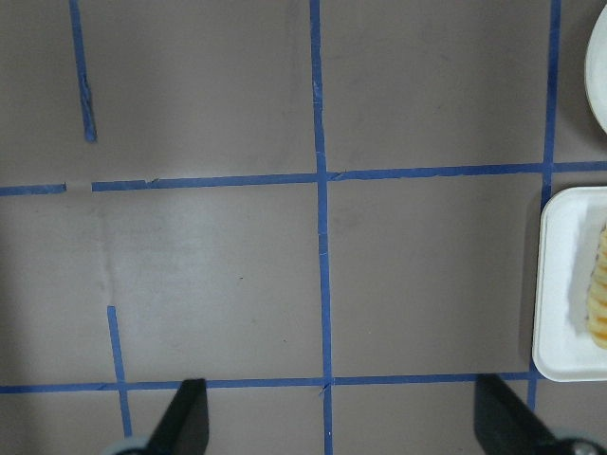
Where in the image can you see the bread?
(599,302)

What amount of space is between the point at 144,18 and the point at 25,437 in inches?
20.51

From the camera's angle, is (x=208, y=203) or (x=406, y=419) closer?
(x=208, y=203)

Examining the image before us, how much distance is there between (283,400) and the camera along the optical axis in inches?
20.62

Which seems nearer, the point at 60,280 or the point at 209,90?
the point at 209,90

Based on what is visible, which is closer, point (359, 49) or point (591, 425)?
point (359, 49)

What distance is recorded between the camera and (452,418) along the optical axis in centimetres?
52.4

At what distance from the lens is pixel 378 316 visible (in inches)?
19.69

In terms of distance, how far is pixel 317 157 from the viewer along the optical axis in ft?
1.530

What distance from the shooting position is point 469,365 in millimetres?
510

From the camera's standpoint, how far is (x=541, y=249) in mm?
474

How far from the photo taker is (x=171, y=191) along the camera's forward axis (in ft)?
1.561

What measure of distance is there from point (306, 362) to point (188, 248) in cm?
19.0

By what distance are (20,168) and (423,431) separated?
55.2cm

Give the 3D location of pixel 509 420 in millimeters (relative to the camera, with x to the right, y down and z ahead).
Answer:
(55, 54, 120)

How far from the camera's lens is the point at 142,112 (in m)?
0.460

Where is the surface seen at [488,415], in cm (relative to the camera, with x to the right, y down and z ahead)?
(5.5, 5.9, 13.4)

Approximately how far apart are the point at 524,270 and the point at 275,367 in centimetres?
30.4
